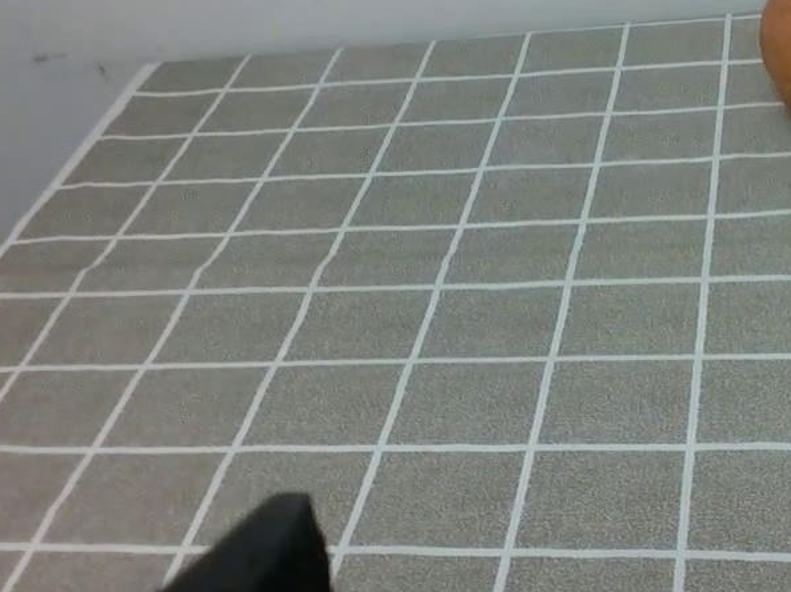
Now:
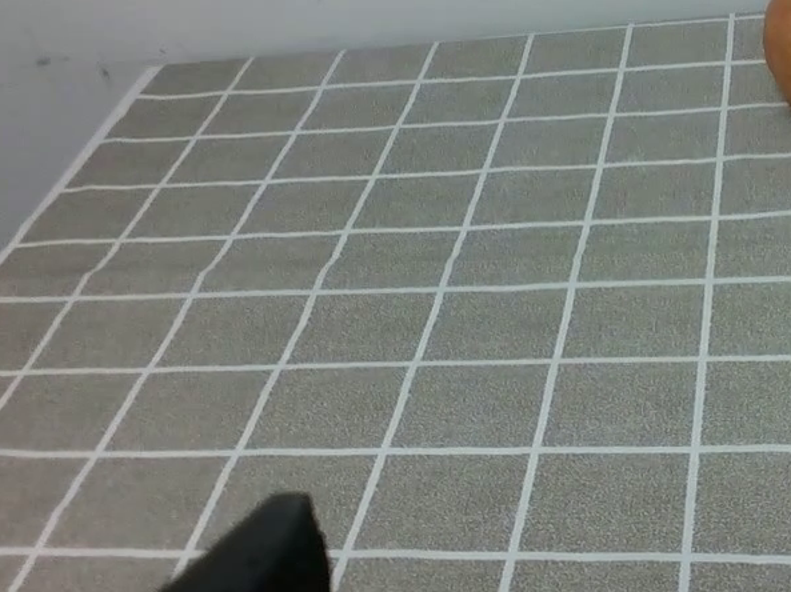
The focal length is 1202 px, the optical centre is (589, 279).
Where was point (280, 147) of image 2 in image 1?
[278, 144]
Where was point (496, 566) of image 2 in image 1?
[492, 562]
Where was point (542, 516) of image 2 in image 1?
[537, 513]
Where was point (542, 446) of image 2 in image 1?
[538, 443]
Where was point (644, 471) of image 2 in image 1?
[640, 468]
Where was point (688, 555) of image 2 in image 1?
[683, 552]
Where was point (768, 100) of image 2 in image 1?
[765, 100]
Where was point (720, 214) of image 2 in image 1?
[716, 212]
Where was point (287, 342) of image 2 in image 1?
[284, 338]
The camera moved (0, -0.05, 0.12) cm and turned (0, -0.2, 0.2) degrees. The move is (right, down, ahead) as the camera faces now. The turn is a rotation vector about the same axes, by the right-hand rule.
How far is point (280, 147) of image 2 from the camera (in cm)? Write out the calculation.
Match in image 1: (278, 144)
Lens distortion: small
With the camera's turn undone = (278, 144) rotated by (0, 0.2, -0.2) degrees = (282, 145)
Parallax in x = 282 - 280 = 2 px, too small to triangulate
Estimated depth: about 51.8 cm
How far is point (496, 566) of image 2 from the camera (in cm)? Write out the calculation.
Match in image 1: (492, 562)
Lens distortion: small
With the camera's turn undone = (492, 562) rotated by (0, 0.2, -0.2) degrees = (497, 562)
Parallax in y = 562 - 566 = -4 px, too small to triangulate
Estimated depth: about 31.5 cm
